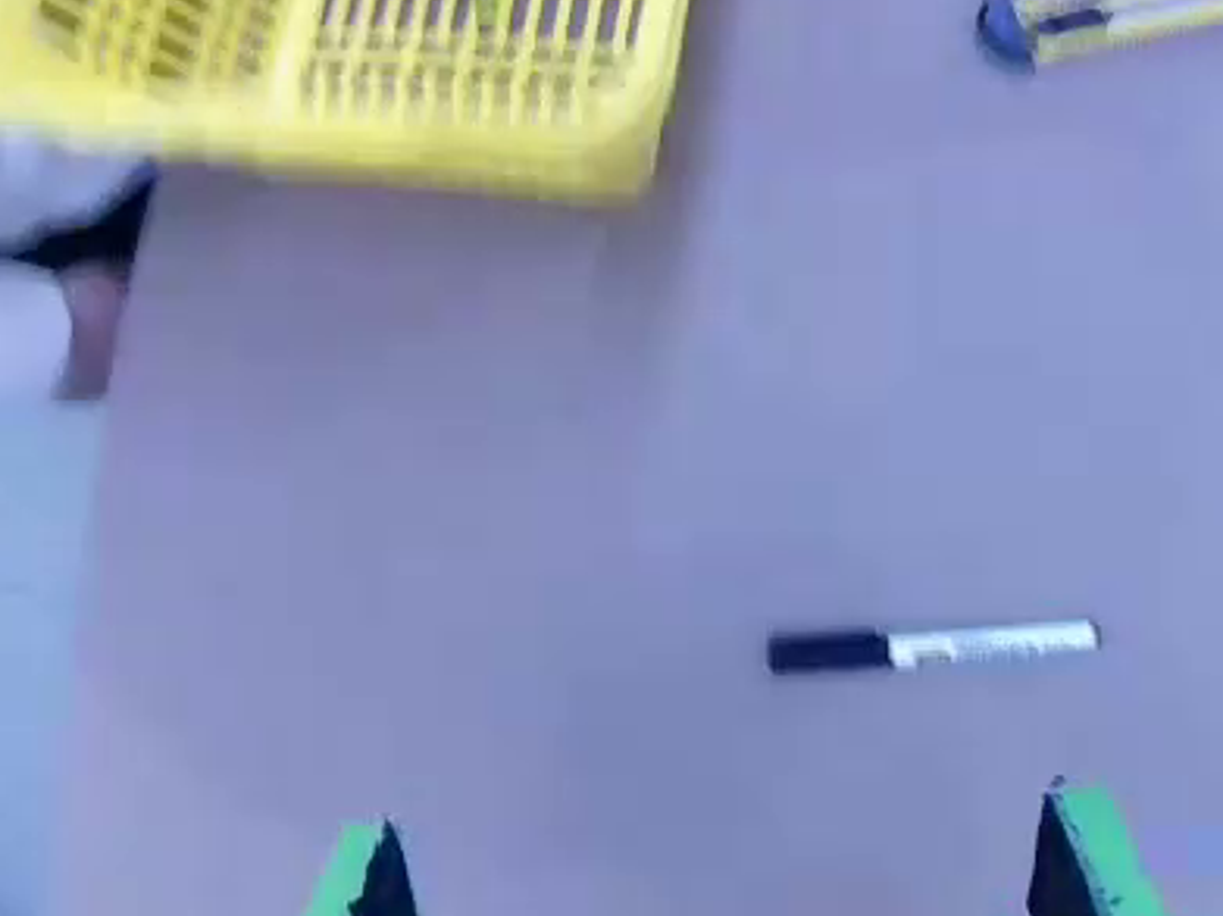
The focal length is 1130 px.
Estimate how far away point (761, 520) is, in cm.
46.8
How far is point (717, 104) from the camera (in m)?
0.474
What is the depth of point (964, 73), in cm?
46.3
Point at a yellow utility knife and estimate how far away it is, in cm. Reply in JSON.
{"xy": [1033, 29], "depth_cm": 45.1}
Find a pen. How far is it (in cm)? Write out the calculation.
Position in the image: (977, 645)
Edge pixels: (767, 654), (1095, 641)
Size in the image = √((1095 − 767)² + (654 − 641)²) = 328 px
Actual size ≈ 13.8 cm
Distance = focal length × actual size ÷ size in the image = 1130 × 13.8 ÷ 328 = 47.5 cm
